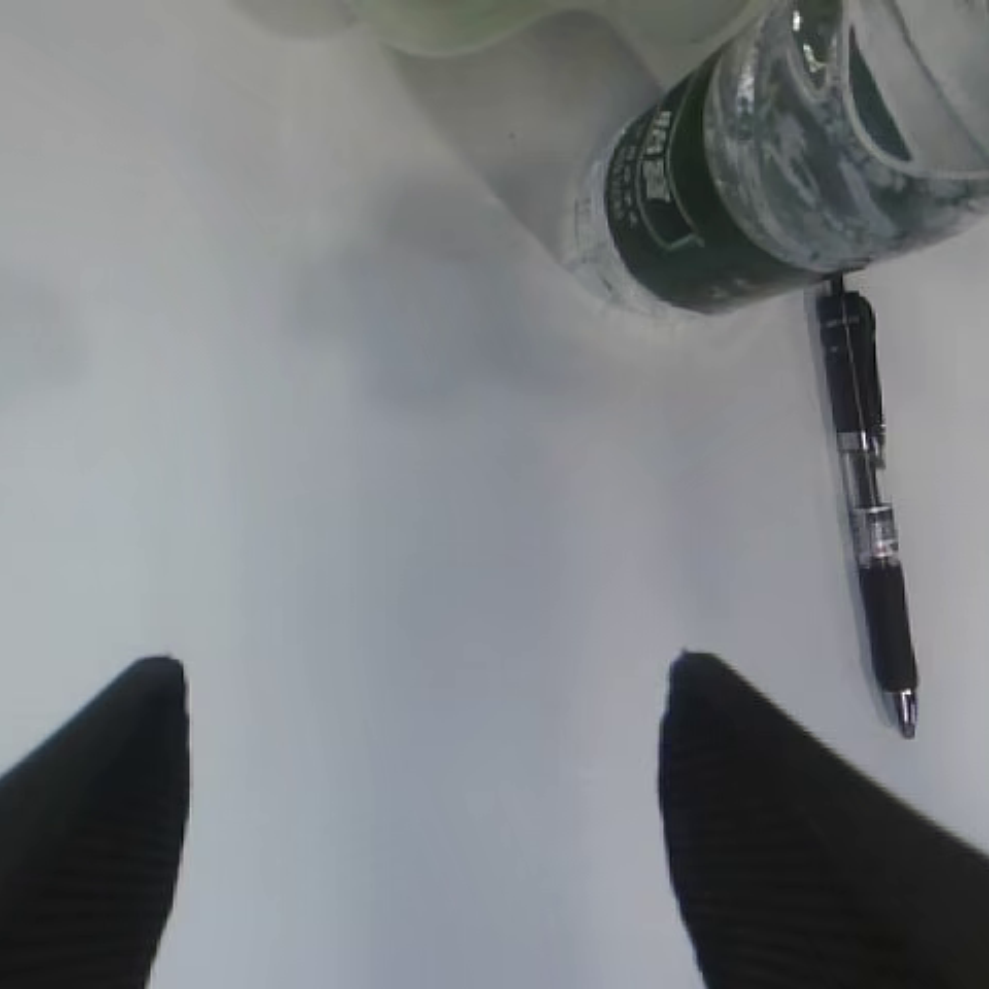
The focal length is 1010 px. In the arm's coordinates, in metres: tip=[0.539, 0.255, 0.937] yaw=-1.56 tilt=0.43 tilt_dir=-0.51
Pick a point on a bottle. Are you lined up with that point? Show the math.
Bottle: at (849, 132)
Going straight down, the gripper lands at: (286, 575)
Gap right in the image ≈ 0.088 m
Gap up in the image ≈ 0.092 m
Image right, in the arm's axes = (cos(yaw), sin(yaw)) = (cos(-1.56), sin(-1.56)) = (0.011, -1.000)
Image up, in the arm's axes = (-sin(yaw), cos(yaw)) = (1.000, 0.011)
Move = gap right × image right + gap up × image up = 0.088 × (0.011, -1.000) + 0.092 × (1.000, 0.011) = (0.093, -0.087) m
Goal = tip + move = (0.539, 0.255) + (0.093, -0.087) = (0.632, 0.168) m
Length of the move = √(0.093² + (-0.087)²) = 0.127 m
Lined up (within 0.02 m)? 0.127 ≥ 0.02, so no
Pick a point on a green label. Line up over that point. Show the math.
Green label: at (676, 235)
Going straight down, the gripper lands at: (286, 575)
Gap right in the image ≈ 0.086 m
Gap up in the image ≈ 0.087 m
Image right, in the arm's axes = (cos(yaw), sin(yaw)) = (cos(-1.56), sin(-1.56)) = (0.011, -1.000)
Image up, in the arm's axes = (-sin(yaw), cos(yaw)) = (1.000, 0.011)
Move = gap right × image right + gap up × image up = 0.086 × (0.011, -1.000) + 0.087 × (1.000, 0.011) = (0.088, -0.085) m
Goal = tip + move = (0.539, 0.255) + (0.088, -0.085) = (0.627, 0.170) m
Length of the move = √(0.088² + (-0.085)²) = 0.122 m
Lined up before the move (within 0.02 m)? 0.122 ≥ 0.02, so no
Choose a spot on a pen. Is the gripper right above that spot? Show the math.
Pen: at (845, 314)
Going straight down, the gripper lands at: (286, 575)
Gap right in the image ≈ 0.167 m
Gap up in the image ≈ 0.078 m
Image right, in the arm's axes = (cos(yaw), sin(yaw)) = (cos(-1.56), sin(-1.56)) = (0.011, -1.000)
Image up, in the arm's axes = (-sin(yaw), cos(yaw)) = (1.000, 0.011)
Move = gap right × image right + gap up × image up = 0.167 × (0.011, -1.000) + 0.078 × (1.000, 0.011) = (0.080, -0.166) m
Goal = tip + move = (0.539, 0.255) + (0.080, -0.166) = (0.619, 0.089) m
Length of the move = √(0.080² + (-0.166)²) = 0.184 m
Lined up (within 0.02 m)? 0.184 ≥ 0.02, so no
